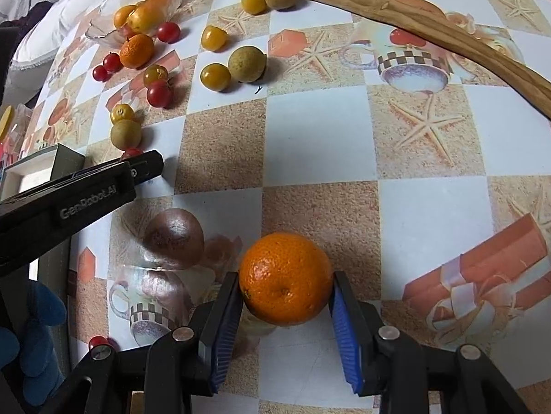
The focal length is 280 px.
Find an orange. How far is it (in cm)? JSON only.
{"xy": [285, 272], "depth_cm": 10.3}
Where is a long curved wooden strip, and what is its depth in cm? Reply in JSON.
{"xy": [379, 8], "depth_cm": 16.2}
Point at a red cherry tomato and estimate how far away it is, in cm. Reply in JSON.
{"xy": [167, 33], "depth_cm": 21.5}
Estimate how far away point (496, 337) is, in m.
0.110
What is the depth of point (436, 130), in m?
0.143
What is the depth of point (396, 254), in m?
0.137
